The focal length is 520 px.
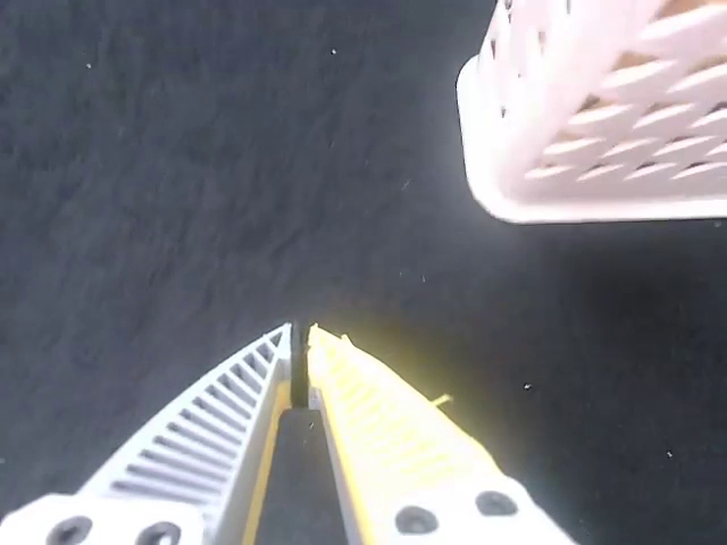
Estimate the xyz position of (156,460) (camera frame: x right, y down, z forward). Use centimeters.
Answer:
(-3.1, 3.1, 8.3)

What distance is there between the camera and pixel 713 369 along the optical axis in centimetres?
17.3

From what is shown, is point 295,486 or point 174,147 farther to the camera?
point 174,147

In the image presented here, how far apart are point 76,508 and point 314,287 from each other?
0.371ft

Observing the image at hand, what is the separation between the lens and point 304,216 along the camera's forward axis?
0.187 metres

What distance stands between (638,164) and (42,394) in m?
0.194

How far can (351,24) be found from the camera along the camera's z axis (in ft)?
0.720

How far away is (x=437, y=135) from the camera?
0.201 m

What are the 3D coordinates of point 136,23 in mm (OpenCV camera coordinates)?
(-89, -101, 216)

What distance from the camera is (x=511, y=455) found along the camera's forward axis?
0.161m

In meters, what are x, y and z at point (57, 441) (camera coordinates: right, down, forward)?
(-0.089, 0.053, 0.157)

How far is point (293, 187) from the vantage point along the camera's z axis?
0.628 feet

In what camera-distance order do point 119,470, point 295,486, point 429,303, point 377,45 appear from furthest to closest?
point 377,45
point 429,303
point 295,486
point 119,470

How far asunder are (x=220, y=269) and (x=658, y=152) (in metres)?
0.139

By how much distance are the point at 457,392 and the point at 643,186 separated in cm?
8.9

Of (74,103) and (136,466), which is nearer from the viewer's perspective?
(136,466)

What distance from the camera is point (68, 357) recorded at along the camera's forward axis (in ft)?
0.545

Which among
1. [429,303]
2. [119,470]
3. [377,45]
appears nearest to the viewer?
[119,470]

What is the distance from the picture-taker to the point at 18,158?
0.626ft

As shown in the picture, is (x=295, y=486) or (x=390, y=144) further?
(x=390, y=144)

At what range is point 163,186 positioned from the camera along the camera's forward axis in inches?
7.46

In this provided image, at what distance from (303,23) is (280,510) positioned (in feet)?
0.611

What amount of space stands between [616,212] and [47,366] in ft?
0.649
